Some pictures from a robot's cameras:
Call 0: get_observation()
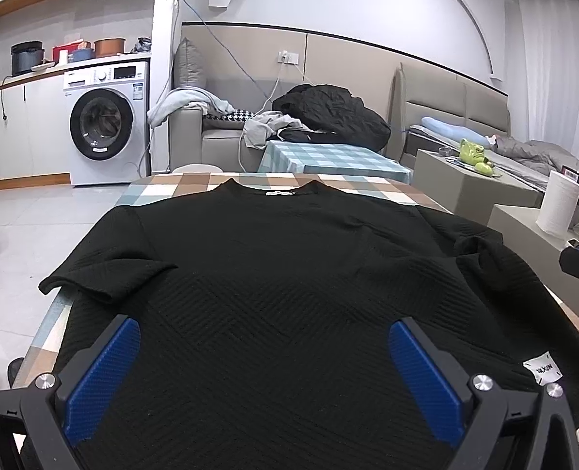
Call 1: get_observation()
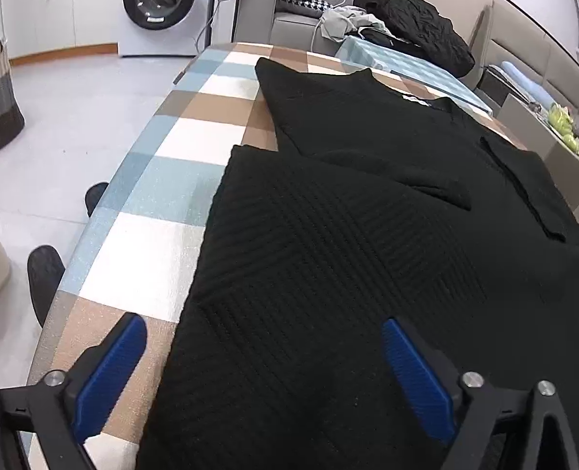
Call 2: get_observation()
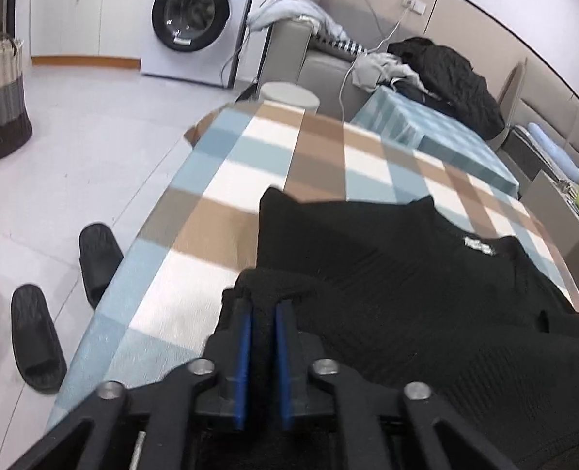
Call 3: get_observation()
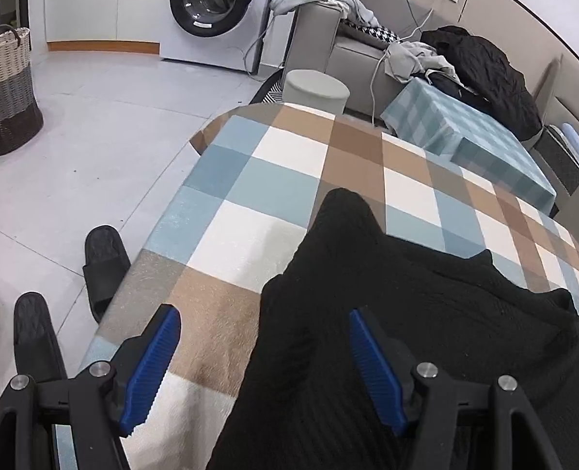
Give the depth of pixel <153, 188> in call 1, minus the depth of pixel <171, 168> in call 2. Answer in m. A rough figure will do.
-0.8
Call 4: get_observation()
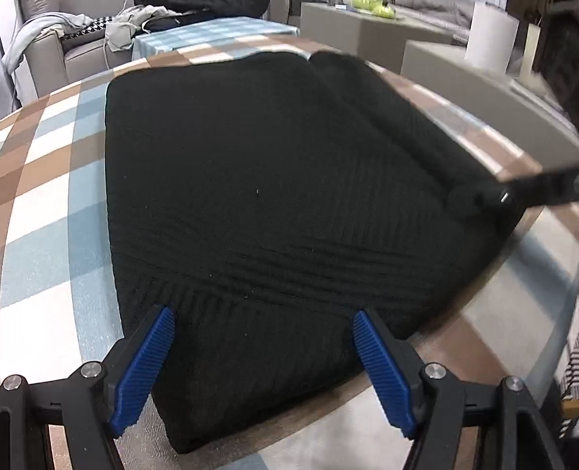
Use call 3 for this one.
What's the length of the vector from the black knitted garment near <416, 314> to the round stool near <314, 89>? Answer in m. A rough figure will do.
1.1
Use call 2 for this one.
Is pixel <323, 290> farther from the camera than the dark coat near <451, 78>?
no
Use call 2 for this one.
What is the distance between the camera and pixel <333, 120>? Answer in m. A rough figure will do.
0.4
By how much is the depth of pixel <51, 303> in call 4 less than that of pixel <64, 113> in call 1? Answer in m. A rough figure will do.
0.9
